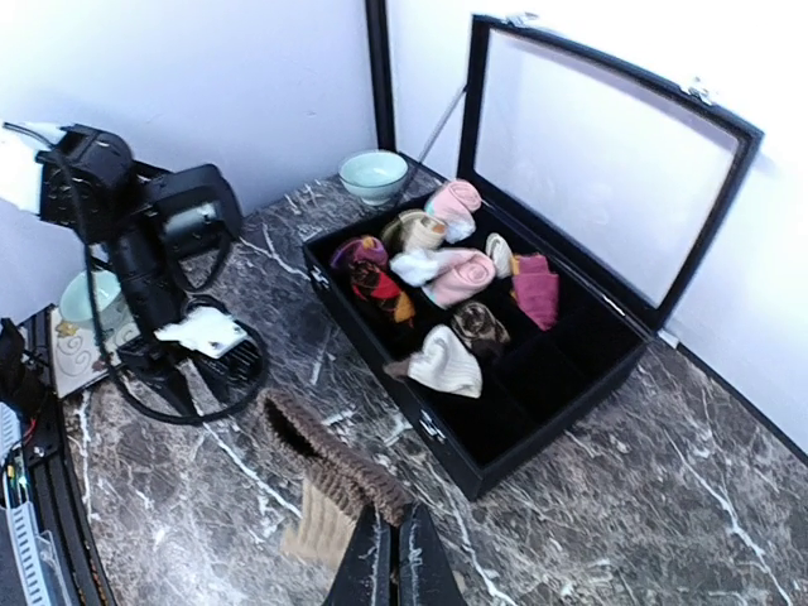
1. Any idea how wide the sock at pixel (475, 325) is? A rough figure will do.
roughly 39 mm
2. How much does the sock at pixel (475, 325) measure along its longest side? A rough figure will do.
roughly 63 mm
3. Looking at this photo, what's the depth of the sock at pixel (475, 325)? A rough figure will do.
roughly 416 mm
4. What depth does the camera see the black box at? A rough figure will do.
roughly 417 mm
